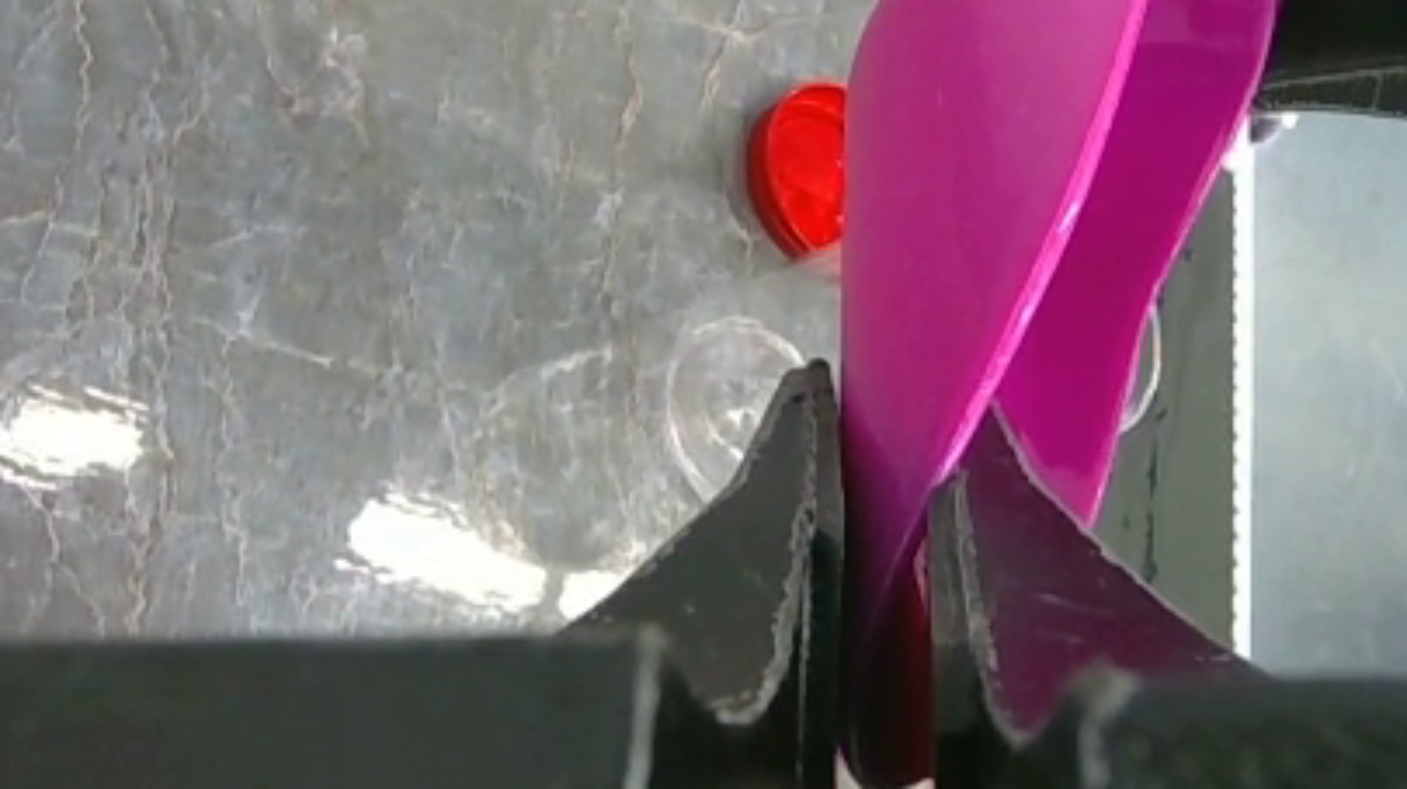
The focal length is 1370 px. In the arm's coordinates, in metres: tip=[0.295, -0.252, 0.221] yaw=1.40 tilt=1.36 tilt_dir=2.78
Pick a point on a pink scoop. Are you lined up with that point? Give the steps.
Pink scoop: pixel (1054, 74)
Going straight down, the gripper lands at: (275, 612)
Offset right in the image ≈ -0.006 m (as if seen from straight overhead; perspective puts the point's pixel right of the landing spot)
Offset up in the image ≈ 0.023 m
Image right, in the arm's axes = (cos(yaw), sin(yaw)) = (cos(1.40), sin(1.40)) = (0.170, 0.985)
Image up, in the arm's axes = (-sin(yaw), cos(yaw)) = (-0.985, 0.170)
Move = offset right × image right + offset up × image up = -0.006 × (0.170, 0.985) + 0.023 × (-0.985, 0.170) = (-0.024, -0.002) m
New position = tip + move = (0.295, -0.252) + (-0.024, -0.002) = (0.271, -0.254) m
Length of the move = √((-0.024)² + (-0.002)²) = 0.024 m
Lined up (within 0.02 m)? 0.024 ≥ 0.02, so no
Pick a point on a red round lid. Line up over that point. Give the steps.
Red round lid: pixel (800, 133)
Going straight down, the gripper lands at: (275, 612)
Offset right in the image ≈ 0.135 m
Offset up in the image ≈ 0.161 m
Image right, in the arm's axes = (cos(yaw), sin(yaw)) = (cos(1.40), sin(1.40)) = (0.170, 0.985)
Image up, in the arm's axes = (-sin(yaw), cos(yaw)) = (-0.985, 0.170)
Move = offset right × image right + offset up × image up = 0.135 × (0.170, 0.985) + 0.161 × (-0.985, 0.170) = (-0.136, 0.160) m
New position = tip + move = (0.295, -0.252) + (-0.136, 0.160) = (0.159, -0.092) m
Length of the move = √((-0.136)² + 0.160²) = 0.210 m
Lined up before moving (within 0.02 m)? 0.210 ≥ 0.02, so no
